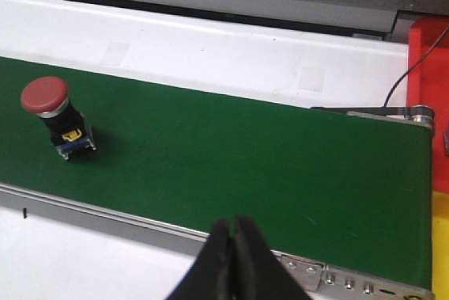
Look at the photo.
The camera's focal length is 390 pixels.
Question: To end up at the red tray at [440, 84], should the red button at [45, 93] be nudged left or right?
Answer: right

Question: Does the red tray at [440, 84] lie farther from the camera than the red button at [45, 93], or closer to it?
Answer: farther

